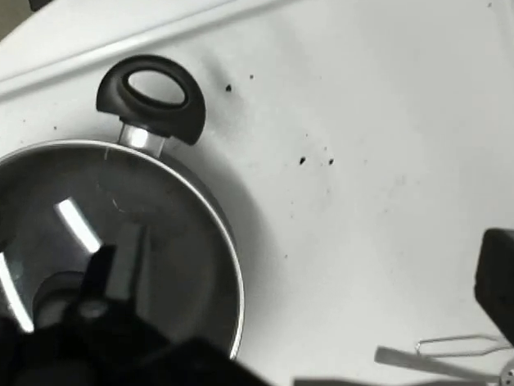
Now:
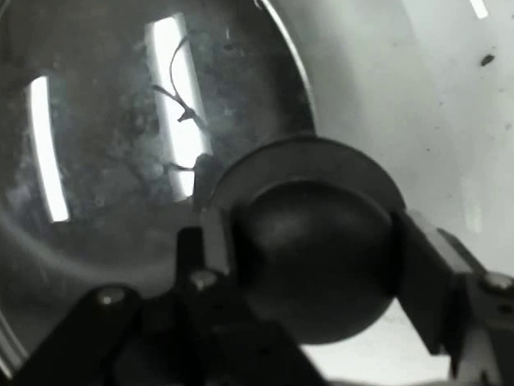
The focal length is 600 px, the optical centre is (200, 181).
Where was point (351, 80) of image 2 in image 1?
[241, 193]
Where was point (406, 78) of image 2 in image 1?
[270, 183]
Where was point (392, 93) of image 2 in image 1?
[265, 193]
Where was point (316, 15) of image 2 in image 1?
[209, 164]
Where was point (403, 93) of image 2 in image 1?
[271, 192]
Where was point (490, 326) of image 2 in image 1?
on the gripper
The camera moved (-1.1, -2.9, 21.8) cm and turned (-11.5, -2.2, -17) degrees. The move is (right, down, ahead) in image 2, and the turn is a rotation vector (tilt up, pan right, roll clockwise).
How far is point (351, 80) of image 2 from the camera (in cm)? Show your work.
Match in image 1: (241, 193)
Lens distortion: small
Without the rotation = (241, 193) rotated by (11.5, 2.2, 17) degrees = (277, 88)
Disparity in x = 277 - 351 = -74 px
Pixels from centre = 277 - 200 = 77 px
Depth = (focal length × move right - pixels from centre × move ahead) / disparity = (600 × (-1.1) - 77 × 21.8) / (-74) = (-660 - 1678.6) / (-74) = -2338.6 / (-74) = 31.6 cm
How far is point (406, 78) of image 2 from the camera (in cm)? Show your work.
Match in image 1: (270, 183)
Lens distortion: small
Without the rotation = (270, 183) rotated by (11.5, 2.2, 17) degrees = (309, 87)
Disparity in x = 309 - 406 = -97 px
Pixels from centre = 309 - 200 = 109 px
Depth = (focal length × move right - pixels from centre × move ahead) / disparity = (600 × (-1.1) - 109 × 21.8) / (-97) = (-660 - 2376.2) / (-97) = -3036.2 / (-97) = 31.3 cm
